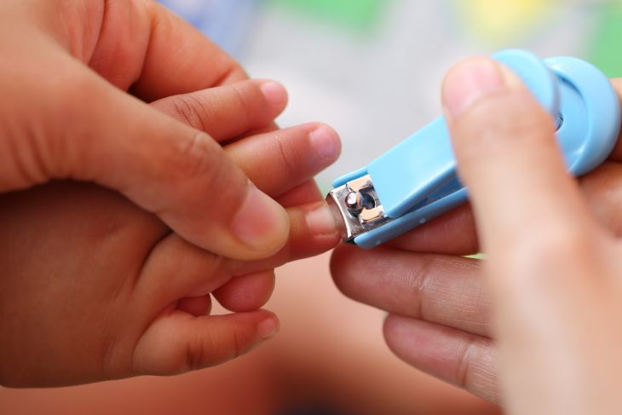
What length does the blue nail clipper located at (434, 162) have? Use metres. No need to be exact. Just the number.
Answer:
0.07
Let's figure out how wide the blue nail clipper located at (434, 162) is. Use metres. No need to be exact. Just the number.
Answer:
0.02
